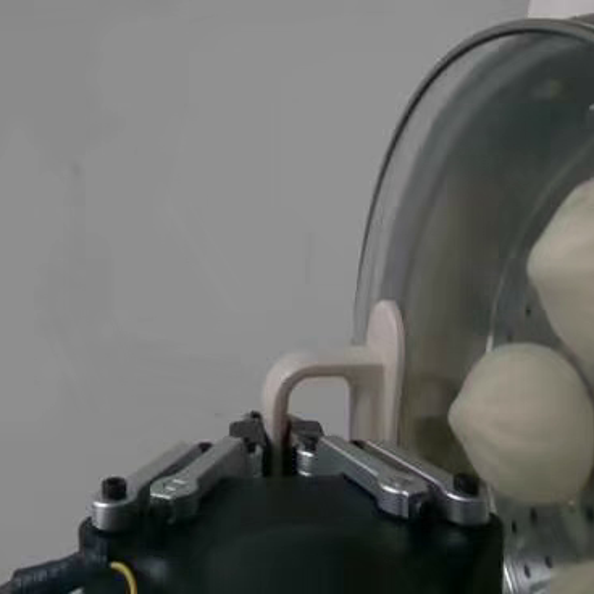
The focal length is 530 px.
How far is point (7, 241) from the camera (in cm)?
49.7
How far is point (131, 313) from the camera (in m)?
0.50
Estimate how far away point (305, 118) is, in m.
0.49
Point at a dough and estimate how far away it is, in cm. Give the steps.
Location: (522, 415)
Edge pixels: (470, 458), (586, 393)
Apparent size = √((586 - 470)² + (458 - 393)²) = 133 px
Actual size ≈ 6.0 cm
Distance from the camera = focal length · actual size / apparent size = 530 · 6.0 / 133 = 23.9 cm
